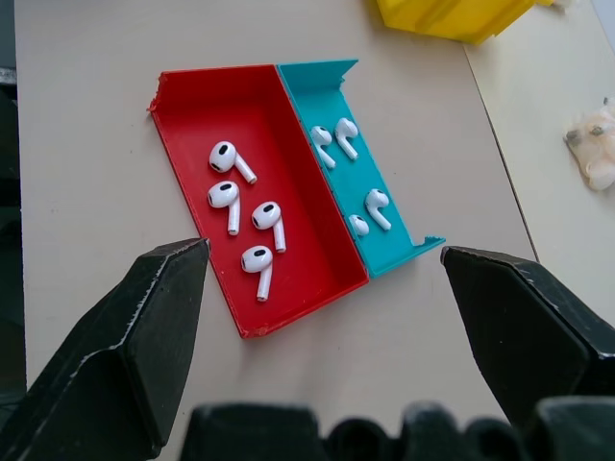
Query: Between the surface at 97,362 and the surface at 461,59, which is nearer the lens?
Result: the surface at 97,362
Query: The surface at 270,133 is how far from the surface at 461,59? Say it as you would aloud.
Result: twenty-six centimetres
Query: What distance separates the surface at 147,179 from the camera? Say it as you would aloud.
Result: twenty-one centimetres
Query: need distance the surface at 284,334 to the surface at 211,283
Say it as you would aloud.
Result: five centimetres
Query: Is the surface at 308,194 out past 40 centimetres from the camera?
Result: nope
